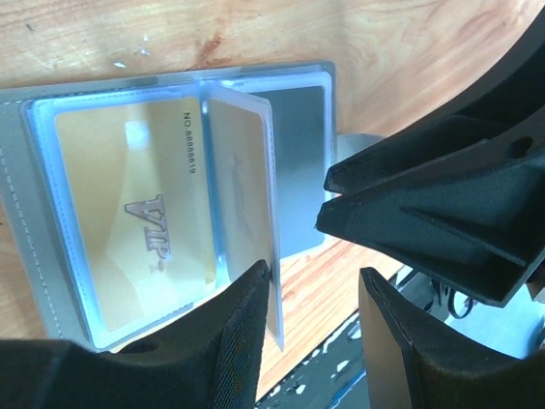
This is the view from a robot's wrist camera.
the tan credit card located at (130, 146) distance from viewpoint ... 15.0 centimeters
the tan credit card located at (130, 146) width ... 5.0 centimeters
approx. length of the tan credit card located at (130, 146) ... 8.5 centimeters
